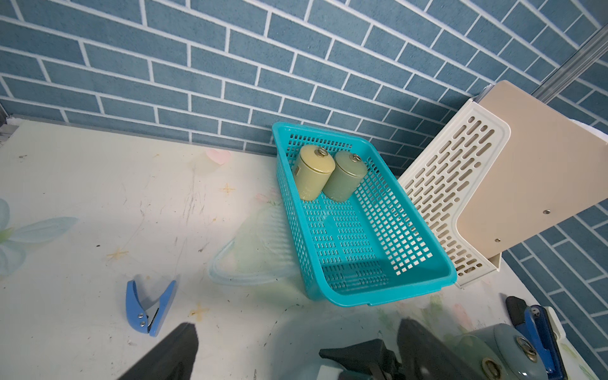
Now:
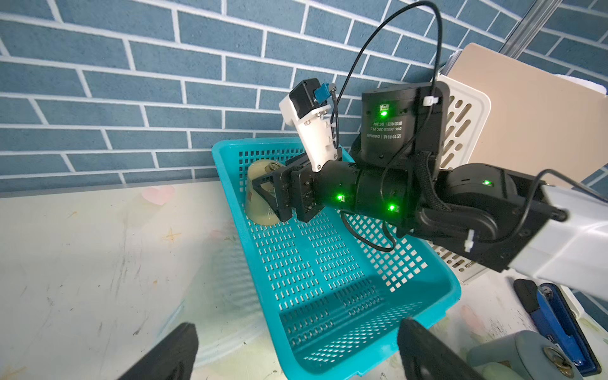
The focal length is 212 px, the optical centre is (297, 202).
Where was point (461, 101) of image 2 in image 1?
[486, 126]
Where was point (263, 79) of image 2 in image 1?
[322, 77]
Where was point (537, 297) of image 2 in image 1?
[524, 313]
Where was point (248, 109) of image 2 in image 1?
[302, 100]
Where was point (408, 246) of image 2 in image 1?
[419, 238]
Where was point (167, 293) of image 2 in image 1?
[222, 230]
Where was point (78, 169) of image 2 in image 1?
[161, 122]
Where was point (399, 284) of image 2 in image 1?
[405, 269]
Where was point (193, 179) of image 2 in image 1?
[243, 150]
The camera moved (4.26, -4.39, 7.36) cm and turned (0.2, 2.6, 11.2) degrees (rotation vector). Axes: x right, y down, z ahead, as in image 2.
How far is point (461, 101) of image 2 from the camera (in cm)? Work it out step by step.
In image 1: (486, 126)
Lens distortion: small
Without the rotation = (486, 126) rotated by (-0.2, -2.6, -11.2) degrees = (452, 97)
Shift in x = 452 - 461 = -9 px, too small to triangulate
Depth ≈ 30.3 cm
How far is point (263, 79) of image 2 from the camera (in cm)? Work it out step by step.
In image 1: (322, 77)
Lens distortion: small, but non-square pixels can throw off triangulation
Depth ≈ 37.8 cm
